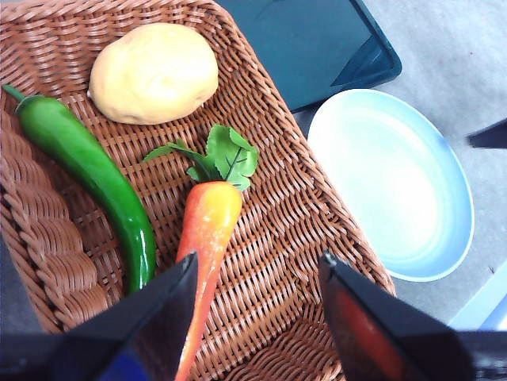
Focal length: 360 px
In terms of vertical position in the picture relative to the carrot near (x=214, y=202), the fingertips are further down.
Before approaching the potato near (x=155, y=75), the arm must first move 7 centimetres to the left and 6 centimetres up.
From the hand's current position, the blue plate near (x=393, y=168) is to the right.
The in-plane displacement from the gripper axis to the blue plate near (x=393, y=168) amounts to 14 centimetres to the right and 4 centimetres down.
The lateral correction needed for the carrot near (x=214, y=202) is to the left.
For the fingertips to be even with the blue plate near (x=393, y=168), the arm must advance 26 centimetres.
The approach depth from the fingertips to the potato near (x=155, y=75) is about 13 centimetres.
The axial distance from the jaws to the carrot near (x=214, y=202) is 10 centimetres.
